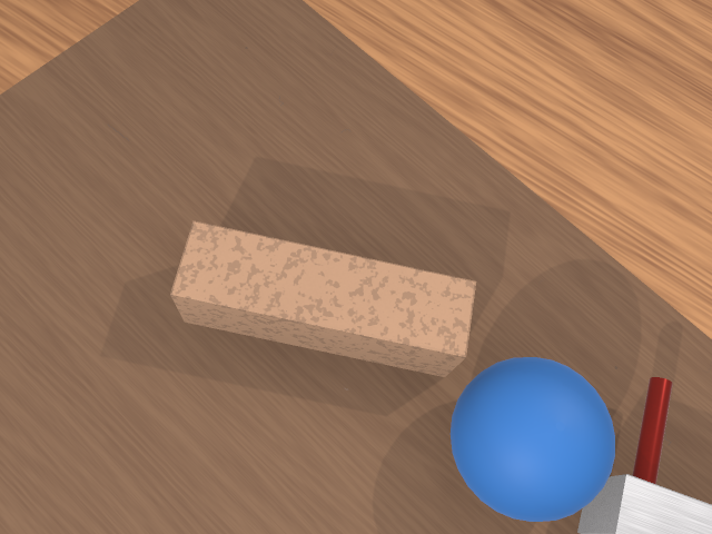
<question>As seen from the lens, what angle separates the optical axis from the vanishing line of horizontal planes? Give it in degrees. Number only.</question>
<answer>69</answer>
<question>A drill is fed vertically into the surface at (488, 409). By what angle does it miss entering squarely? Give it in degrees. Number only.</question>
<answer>50</answer>
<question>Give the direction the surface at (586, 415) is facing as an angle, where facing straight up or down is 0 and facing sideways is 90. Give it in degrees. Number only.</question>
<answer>23</answer>
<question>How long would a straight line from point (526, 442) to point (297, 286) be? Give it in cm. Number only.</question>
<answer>10</answer>
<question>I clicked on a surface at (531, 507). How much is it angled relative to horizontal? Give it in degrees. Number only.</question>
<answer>63</answer>
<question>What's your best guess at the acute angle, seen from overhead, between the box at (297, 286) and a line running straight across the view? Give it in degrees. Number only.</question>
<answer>11</answer>
